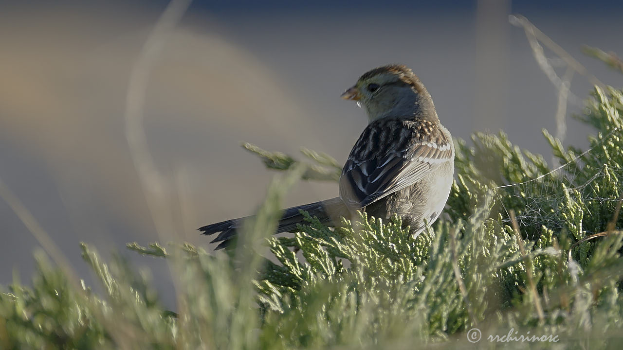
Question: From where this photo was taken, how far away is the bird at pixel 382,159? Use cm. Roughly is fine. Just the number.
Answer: 39

